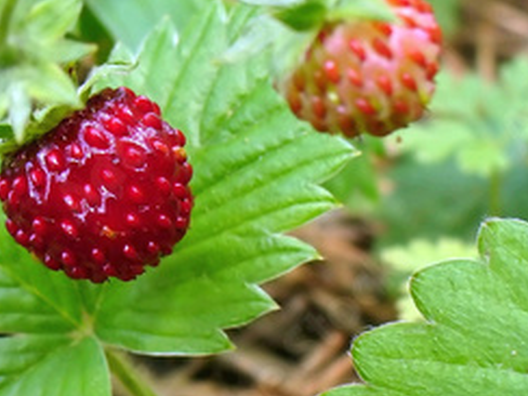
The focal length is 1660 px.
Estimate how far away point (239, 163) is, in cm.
11.9
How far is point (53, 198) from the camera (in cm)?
10.7
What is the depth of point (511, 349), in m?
0.107
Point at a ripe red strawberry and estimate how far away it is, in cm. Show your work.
Location: (100, 189)
Opposite edges: (18, 241), (182, 137)
Apparent size = √((182 − 18)² + (241 − 137)²) = 194 px
Physical size ≈ 1.3 cm
Depth = focal length × physical size / apparent size = 1660 × 1.3 / 194 = 11.1 cm
